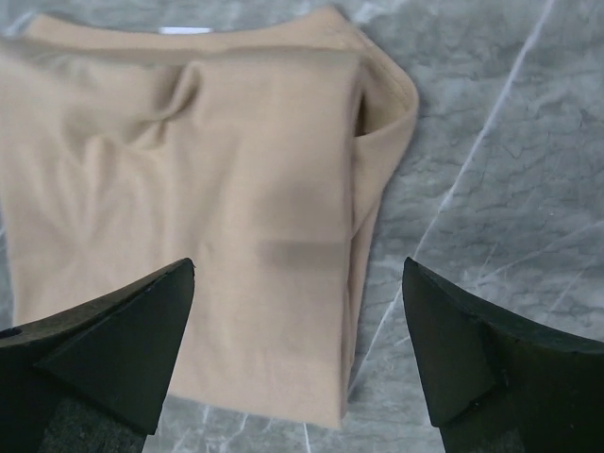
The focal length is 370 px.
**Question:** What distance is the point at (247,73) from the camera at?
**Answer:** Approx. 18cm.

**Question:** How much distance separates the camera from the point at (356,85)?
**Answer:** Approx. 17cm.

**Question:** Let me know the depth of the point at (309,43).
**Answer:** Approx. 19cm.

